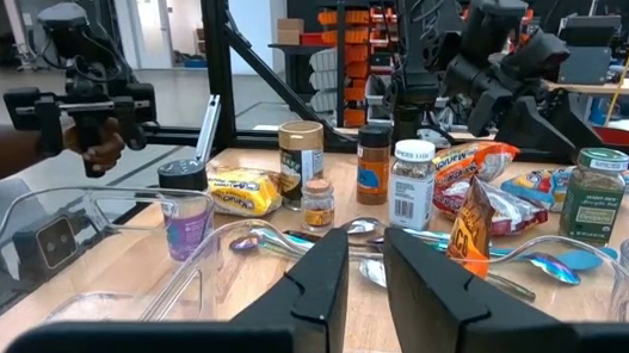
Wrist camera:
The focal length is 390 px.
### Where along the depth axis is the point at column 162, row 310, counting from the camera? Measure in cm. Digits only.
34.2

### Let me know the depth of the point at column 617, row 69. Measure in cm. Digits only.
209.1

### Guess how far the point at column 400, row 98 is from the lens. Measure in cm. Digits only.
68.5

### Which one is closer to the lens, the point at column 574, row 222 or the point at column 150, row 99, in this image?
point at column 574, row 222

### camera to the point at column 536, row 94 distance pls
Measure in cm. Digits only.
45.8

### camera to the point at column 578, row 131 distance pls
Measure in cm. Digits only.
44.9

